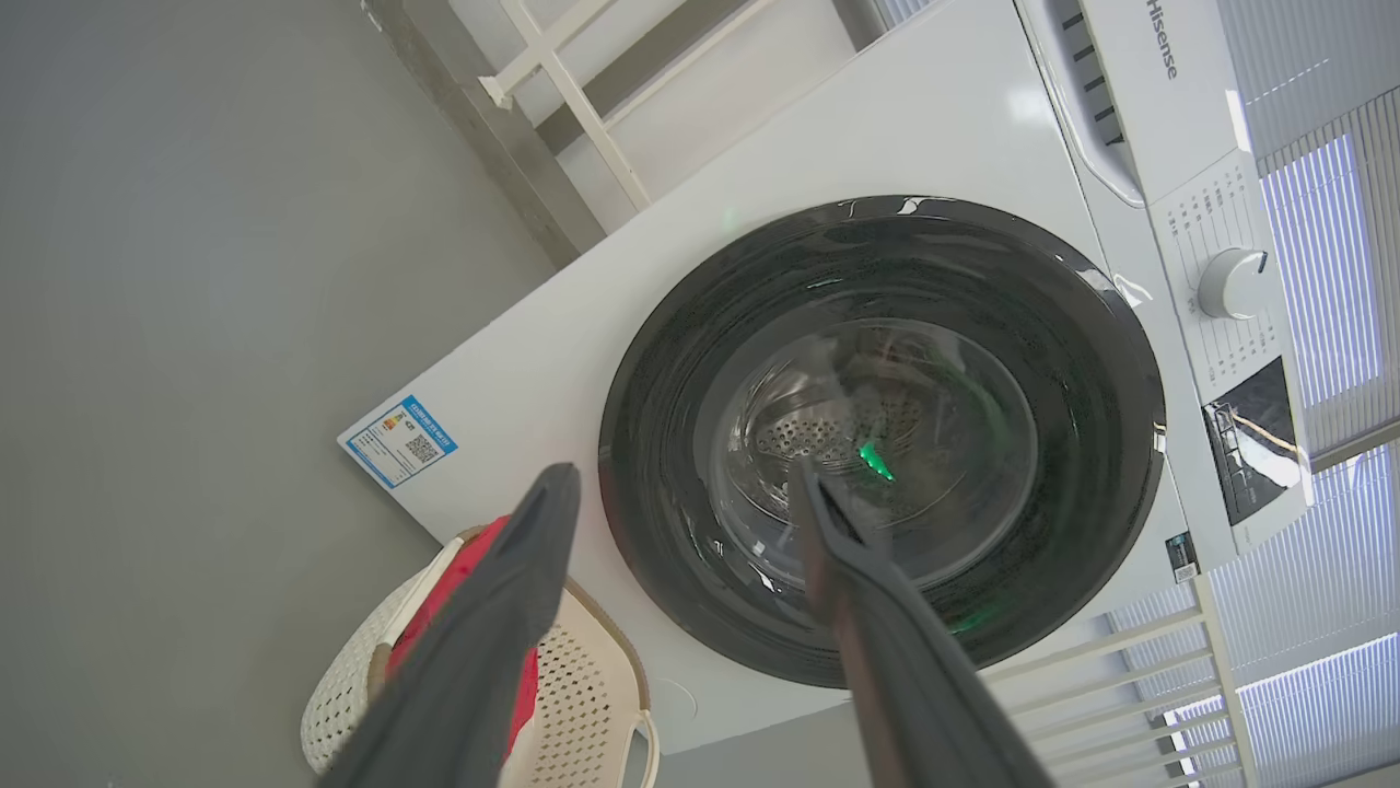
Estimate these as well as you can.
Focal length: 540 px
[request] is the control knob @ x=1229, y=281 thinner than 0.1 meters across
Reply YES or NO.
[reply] YES.
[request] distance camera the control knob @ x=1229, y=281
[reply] 37.9 centimeters.
